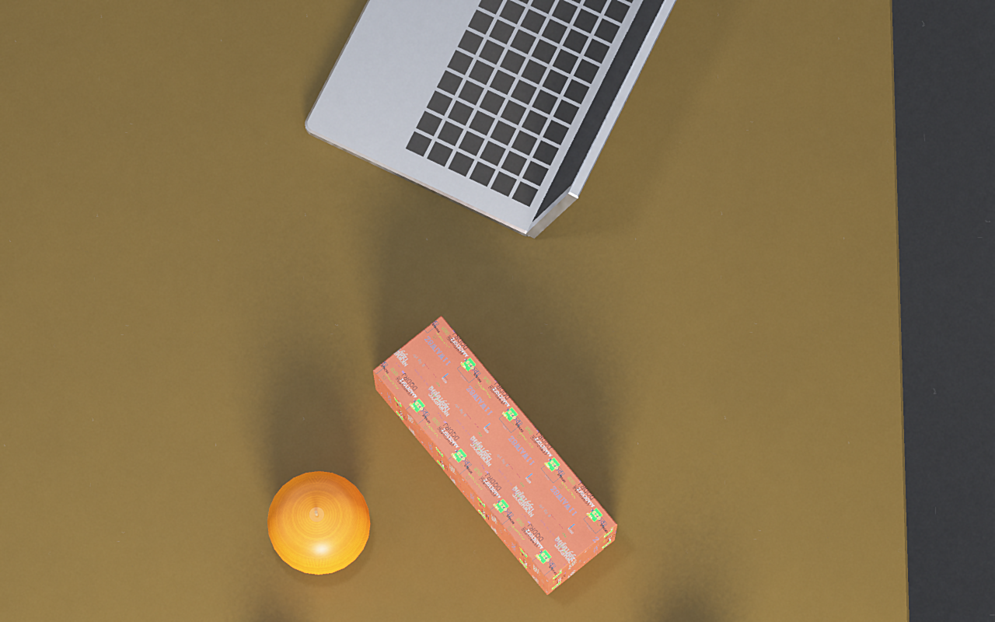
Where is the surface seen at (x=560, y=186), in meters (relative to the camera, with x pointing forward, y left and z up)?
(2.951, -0.049, 0.097)

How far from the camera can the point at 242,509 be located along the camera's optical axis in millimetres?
3007

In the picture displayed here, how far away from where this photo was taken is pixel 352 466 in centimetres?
301.5

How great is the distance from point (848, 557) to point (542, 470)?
0.848 ft

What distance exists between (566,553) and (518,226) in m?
0.284

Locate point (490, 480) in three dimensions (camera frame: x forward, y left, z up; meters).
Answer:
(2.938, 0.006, -0.130)

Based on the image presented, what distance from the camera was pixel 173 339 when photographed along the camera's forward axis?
119.63 inches

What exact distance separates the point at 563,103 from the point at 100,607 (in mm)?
547

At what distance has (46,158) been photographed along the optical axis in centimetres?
307.2

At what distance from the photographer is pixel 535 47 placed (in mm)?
3080

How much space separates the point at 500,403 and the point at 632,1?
0.366 m

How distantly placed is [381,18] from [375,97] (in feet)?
0.220

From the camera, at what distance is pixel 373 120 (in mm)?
3067

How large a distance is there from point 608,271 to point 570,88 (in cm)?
15.3

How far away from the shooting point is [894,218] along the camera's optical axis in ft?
10.043

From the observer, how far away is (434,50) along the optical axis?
308.1 centimetres

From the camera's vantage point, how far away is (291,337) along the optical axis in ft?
9.970

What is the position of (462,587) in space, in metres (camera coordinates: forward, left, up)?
(2.993, 0.028, -0.217)
